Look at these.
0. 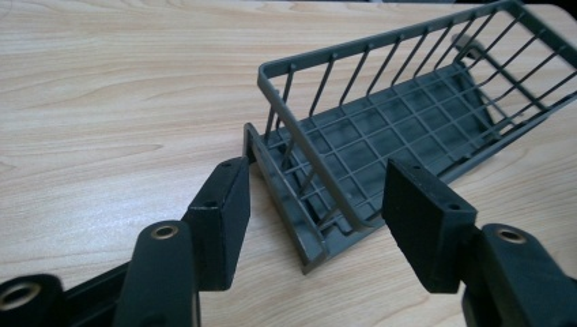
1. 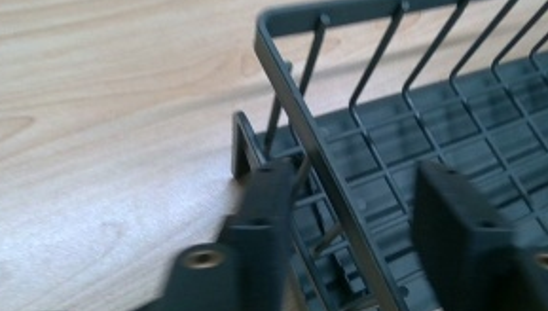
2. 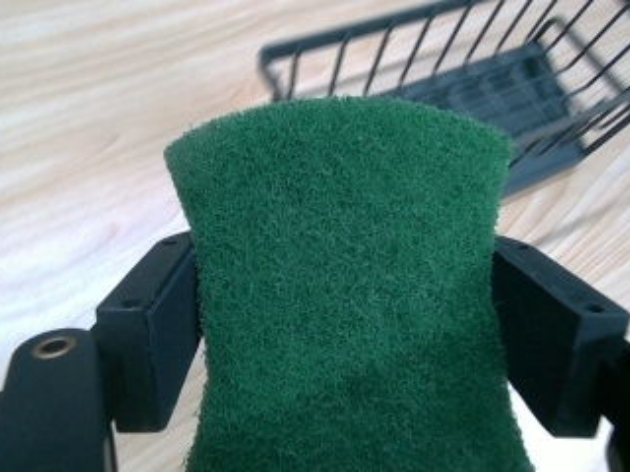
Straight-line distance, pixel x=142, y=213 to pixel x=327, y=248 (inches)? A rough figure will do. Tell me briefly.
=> About 9 inches apart.
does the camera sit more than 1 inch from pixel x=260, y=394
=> Yes.
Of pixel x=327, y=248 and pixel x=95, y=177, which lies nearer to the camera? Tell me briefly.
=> Should be pixel x=327, y=248.
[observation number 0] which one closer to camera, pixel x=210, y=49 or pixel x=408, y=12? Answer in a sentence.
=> It's pixel x=210, y=49.
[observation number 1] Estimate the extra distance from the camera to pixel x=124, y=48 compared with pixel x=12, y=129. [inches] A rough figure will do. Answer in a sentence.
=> It's 1 inch deeper.
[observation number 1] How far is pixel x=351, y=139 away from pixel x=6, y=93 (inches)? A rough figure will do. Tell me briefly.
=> Straight line: 6 inches.
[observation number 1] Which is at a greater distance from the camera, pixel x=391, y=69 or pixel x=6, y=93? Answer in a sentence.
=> Pixel x=391, y=69 is more distant.
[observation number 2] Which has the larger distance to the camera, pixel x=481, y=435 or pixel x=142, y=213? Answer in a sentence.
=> Pixel x=142, y=213 is further away.
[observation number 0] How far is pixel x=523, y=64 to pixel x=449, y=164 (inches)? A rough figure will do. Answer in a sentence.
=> It comes to 10 inches.
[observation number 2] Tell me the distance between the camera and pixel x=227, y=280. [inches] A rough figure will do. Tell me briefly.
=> 3 inches.
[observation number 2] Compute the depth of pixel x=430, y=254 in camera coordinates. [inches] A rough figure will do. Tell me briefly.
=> Estimated at 3 inches.
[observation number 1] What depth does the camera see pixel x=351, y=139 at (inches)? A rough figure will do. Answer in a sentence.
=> Its depth is about 7 inches.
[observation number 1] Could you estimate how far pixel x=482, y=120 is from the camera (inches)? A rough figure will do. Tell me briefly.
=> 8 inches, roughly.
